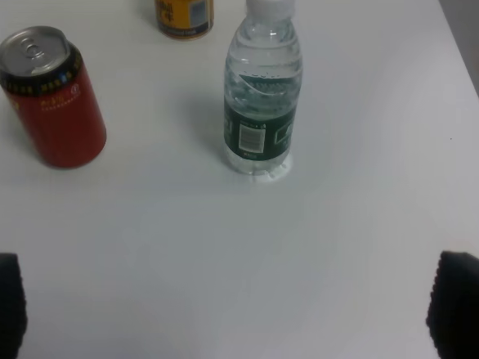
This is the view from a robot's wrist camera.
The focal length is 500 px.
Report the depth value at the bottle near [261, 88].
around 356 mm
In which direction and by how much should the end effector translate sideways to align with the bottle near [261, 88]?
right 33 mm
